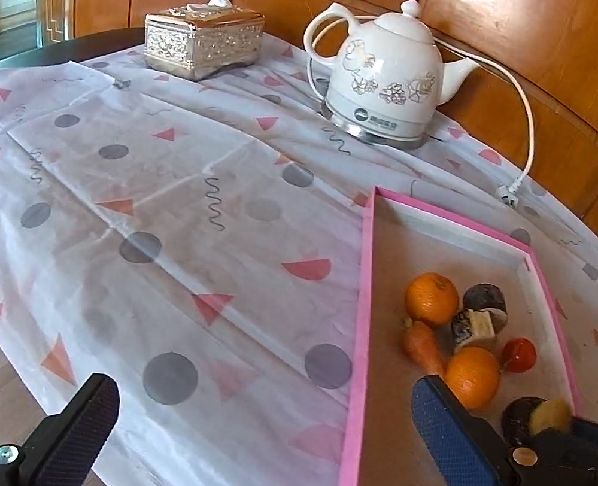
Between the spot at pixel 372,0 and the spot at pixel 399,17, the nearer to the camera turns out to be the spot at pixel 399,17.
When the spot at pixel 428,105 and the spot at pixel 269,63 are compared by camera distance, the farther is the spot at pixel 269,63.
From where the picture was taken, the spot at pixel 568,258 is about 37.4 cm away.
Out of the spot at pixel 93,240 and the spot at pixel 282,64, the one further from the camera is the spot at pixel 282,64.
